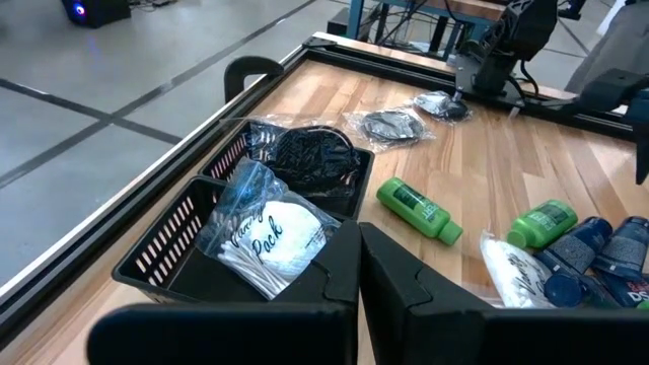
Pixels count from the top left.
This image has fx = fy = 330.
How wide is the green tube at <420, 212> where the fingers would close on it, in centimeters? Return JSON.

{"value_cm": 3.5}

Compute the real length of the green tube at <420, 212>. Use centimeters. Return JSON.

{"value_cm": 10.2}

Find the depth of the green tube at <420, 212>. Use centimeters. Return JSON.

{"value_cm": 36.1}

